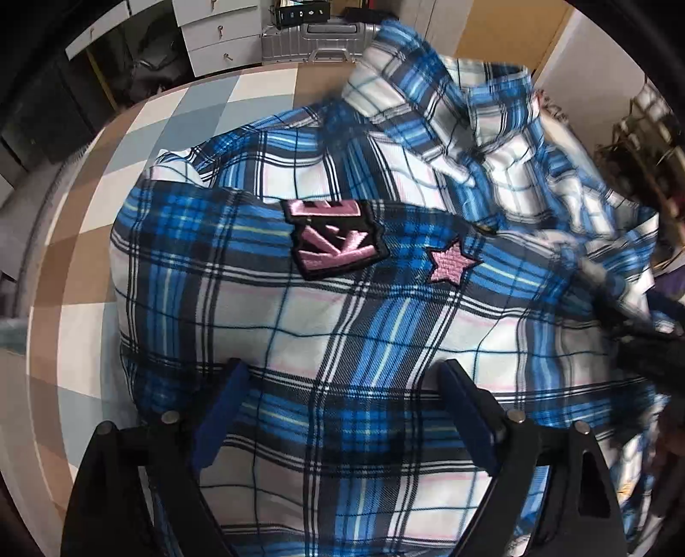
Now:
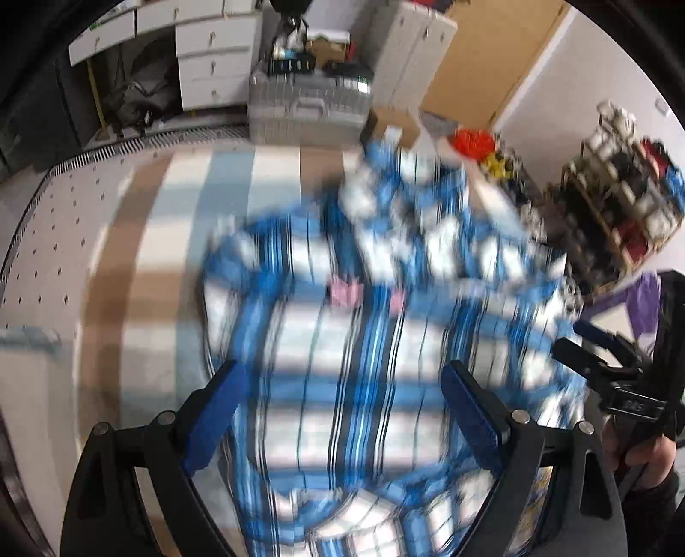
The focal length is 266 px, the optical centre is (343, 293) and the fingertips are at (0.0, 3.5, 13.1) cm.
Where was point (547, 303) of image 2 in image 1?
[642, 270]
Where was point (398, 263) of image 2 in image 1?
[450, 199]
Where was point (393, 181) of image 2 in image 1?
[429, 71]
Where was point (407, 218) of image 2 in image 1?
[457, 131]
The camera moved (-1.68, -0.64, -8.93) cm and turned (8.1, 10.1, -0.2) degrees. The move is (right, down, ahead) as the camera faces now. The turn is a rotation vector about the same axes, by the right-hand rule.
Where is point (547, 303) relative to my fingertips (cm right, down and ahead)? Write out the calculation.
Same point in image 1: (642, 270)
Lens distortion: too large to triangulate
Depth by eye ≈ 24.2 cm
Right of the camera ≈ 23.7 cm
Down from the camera ≈ 1.2 cm
From the fingertips = (right, down, depth) − fingertips = (23.7, 1.2, 24.2) − (0.0, 3.5, 13.1) = (23.7, -2.3, 11.1) cm
If I closed now, would that point be between the fingertips? no
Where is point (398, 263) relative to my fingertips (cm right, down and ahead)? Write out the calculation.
Same point in image 1: (450, 199)
Lens distortion: too large to triangulate
Depth by eye ≈ 22.0 cm
Right of the camera ≈ 4.7 cm
Down from the camera ≈ -2.5 cm
From the fingertips = (right, down, depth) − fingertips = (4.7, -2.5, 22.0) − (0.0, 3.5, 13.1) = (4.7, -6.0, 8.9) cm
If I closed now, would that point be between the fingertips? no
